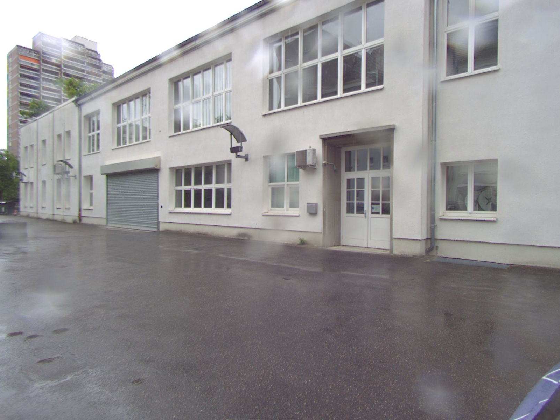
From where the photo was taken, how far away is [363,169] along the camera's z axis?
44.4ft

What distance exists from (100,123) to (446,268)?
22378 mm

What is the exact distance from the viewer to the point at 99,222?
23.0 m

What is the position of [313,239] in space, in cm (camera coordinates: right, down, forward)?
(112, 94, 1164)

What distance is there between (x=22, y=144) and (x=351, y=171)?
36.6 metres

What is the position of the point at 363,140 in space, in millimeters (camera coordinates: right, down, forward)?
(2624, -2082, 10903)

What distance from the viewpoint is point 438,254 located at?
964 cm

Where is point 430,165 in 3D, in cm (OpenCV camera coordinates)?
(416, -120, 967)

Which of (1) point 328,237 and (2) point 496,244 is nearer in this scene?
(2) point 496,244

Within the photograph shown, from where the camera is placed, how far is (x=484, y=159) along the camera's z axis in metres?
9.13

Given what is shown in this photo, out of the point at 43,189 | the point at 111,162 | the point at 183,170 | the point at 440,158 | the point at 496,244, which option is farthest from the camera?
the point at 43,189

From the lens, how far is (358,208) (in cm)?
1337

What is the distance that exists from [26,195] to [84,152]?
15292mm

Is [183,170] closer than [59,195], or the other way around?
[183,170]

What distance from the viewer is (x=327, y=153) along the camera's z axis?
11.3 metres

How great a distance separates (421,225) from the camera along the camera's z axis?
9.33 meters

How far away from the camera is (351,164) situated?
42.0ft

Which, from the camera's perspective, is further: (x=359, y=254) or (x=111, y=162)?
(x=111, y=162)

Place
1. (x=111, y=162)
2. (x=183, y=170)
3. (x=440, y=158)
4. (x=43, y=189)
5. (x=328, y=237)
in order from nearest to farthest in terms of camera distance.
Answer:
(x=440, y=158) < (x=328, y=237) < (x=183, y=170) < (x=111, y=162) < (x=43, y=189)

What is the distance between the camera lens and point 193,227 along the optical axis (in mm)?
16080

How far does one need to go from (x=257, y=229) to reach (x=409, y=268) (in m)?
5.90

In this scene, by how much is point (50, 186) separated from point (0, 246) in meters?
18.8

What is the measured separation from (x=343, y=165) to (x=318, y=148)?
1066 millimetres
